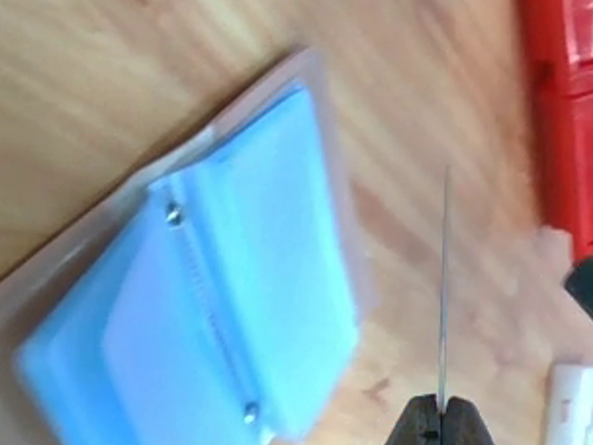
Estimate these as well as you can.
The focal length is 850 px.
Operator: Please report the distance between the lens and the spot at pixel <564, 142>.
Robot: 47.6 centimetres
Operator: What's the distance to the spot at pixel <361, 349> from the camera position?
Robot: 33.4 centimetres
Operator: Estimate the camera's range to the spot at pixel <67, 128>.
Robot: 20.5 centimetres
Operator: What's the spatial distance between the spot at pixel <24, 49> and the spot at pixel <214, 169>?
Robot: 5.8 centimetres
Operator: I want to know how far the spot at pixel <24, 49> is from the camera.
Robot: 19.5 centimetres
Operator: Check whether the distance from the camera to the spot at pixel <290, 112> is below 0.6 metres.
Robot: yes
